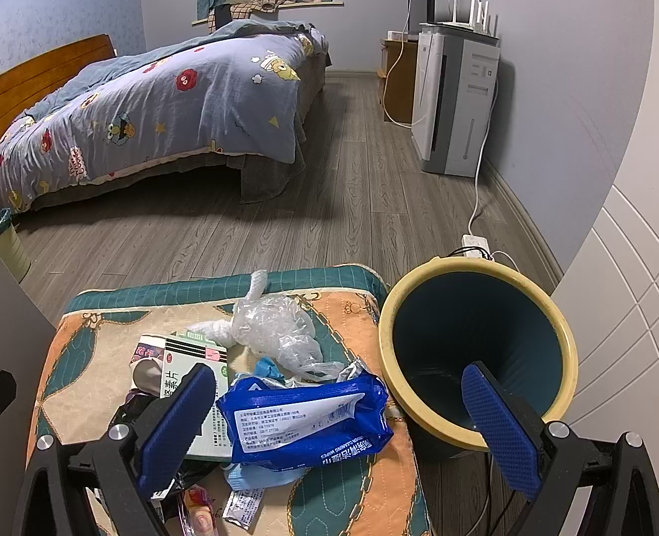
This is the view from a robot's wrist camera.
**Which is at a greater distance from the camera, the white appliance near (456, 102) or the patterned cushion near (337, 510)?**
white appliance

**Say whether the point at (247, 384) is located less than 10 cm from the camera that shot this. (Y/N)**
N

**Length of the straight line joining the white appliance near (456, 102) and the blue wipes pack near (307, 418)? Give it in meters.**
1.116

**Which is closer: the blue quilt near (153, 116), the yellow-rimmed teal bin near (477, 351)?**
yellow-rimmed teal bin

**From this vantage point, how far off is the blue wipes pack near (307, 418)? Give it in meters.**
0.227

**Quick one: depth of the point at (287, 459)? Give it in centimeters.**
20.8

